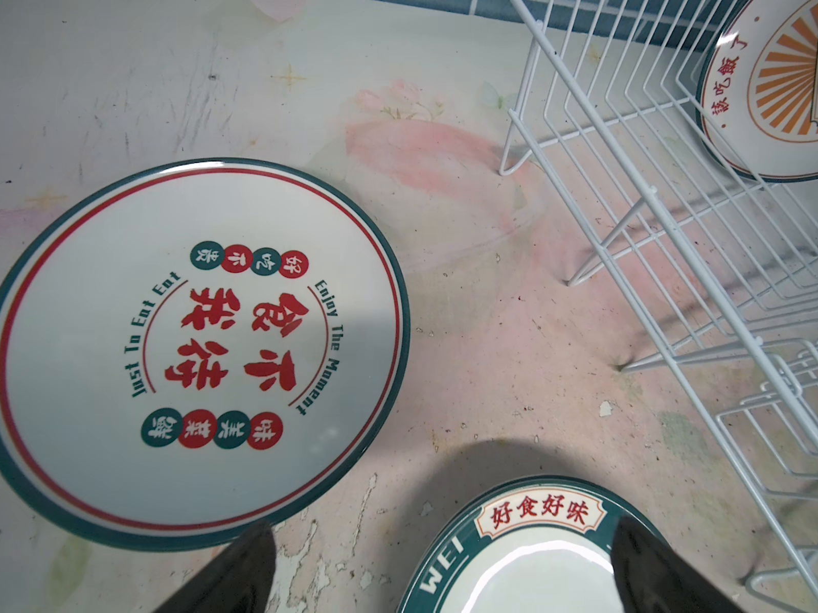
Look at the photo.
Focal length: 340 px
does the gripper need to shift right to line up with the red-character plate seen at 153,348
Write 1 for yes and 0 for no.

0

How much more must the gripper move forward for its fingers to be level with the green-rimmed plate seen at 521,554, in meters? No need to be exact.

0.07 m

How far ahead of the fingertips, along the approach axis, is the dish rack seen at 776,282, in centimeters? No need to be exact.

25 cm

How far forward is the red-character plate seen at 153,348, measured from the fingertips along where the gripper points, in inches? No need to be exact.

4 in

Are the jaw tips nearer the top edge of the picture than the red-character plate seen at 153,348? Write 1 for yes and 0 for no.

0

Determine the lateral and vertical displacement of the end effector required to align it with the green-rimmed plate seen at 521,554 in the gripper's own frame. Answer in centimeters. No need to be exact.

right 5 cm / down 11 cm

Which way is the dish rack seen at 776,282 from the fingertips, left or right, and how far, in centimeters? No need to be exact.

right 32 cm

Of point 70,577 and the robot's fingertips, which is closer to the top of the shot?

the robot's fingertips

